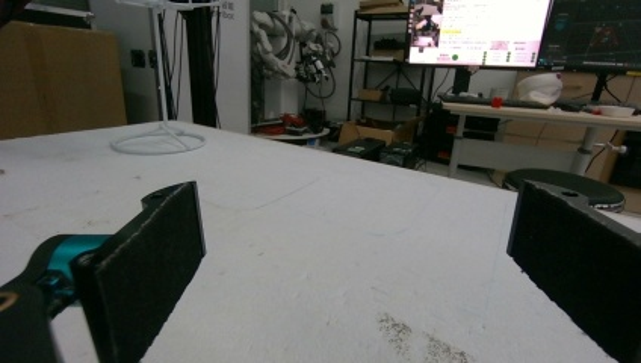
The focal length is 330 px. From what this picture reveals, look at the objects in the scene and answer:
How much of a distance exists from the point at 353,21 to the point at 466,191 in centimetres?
319.1

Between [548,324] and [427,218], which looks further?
[427,218]

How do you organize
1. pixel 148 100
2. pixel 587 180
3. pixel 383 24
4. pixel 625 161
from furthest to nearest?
pixel 383 24 > pixel 625 161 > pixel 148 100 > pixel 587 180

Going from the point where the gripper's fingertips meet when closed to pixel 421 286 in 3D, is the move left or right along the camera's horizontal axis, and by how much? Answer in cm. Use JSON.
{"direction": "right", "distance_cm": 5.6}

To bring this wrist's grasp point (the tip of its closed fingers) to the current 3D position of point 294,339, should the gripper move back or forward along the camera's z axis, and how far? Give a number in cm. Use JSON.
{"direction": "forward", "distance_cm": 5.4}

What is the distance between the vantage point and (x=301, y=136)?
295.7cm

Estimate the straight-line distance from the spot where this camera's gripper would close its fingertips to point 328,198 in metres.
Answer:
0.23

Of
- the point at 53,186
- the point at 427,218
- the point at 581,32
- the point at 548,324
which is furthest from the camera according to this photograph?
the point at 581,32

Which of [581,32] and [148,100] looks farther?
[148,100]

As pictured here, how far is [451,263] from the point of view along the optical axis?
238 millimetres

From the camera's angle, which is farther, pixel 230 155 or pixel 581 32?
pixel 581 32

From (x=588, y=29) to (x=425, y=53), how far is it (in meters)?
0.65

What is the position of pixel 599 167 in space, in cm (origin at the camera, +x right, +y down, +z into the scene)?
(181.5, -9.0, 211.8)

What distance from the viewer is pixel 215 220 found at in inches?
11.24

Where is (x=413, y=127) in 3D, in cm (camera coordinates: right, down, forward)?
(78.5, -44.8, 276.4)

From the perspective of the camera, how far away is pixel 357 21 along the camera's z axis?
3124mm

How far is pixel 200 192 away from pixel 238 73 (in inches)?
82.56

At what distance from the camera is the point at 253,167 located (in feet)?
1.42

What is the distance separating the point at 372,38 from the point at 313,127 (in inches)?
39.93

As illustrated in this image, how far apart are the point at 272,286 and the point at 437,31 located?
5.433 feet

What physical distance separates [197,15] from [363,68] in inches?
91.40

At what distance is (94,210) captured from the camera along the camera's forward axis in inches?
11.37

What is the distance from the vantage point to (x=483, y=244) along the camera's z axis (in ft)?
0.88

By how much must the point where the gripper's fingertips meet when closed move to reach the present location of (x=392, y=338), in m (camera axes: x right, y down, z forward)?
(0.029, 0.075, 0.057)

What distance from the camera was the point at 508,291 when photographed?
0.693ft

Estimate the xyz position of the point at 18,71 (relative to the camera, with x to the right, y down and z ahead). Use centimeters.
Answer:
(-114.0, -41.3, 123.7)

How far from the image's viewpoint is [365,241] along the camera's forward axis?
26.3cm
